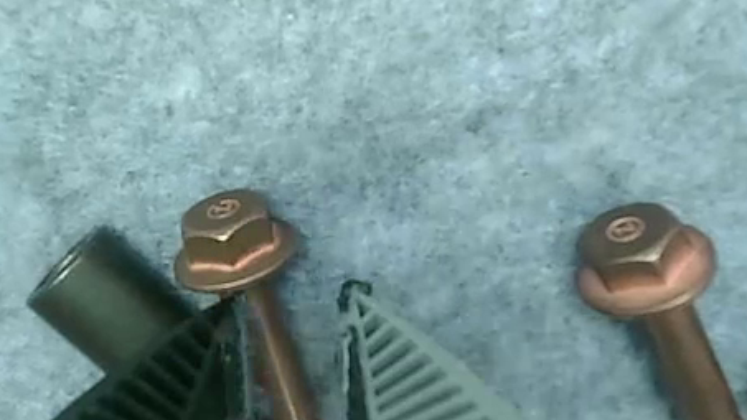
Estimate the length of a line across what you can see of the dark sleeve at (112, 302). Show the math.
True size ≈ 1.8 cm
Edge pixels: (72, 344), (150, 263)
Size in pixels = √((150 − 72)² + (344 − 263)²) = 112 px
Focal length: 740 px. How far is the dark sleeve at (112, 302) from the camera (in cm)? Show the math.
Distance = focal length × true size / size in pixels = 740 × 1.8 / 112 = 11.9 cm
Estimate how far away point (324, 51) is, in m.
0.116
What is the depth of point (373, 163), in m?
0.122
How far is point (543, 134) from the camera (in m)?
0.119
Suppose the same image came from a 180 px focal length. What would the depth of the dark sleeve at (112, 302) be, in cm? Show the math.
Distance = focal length × true size / size in pixels = 180 × 1.8 / 112 = 2.9 cm
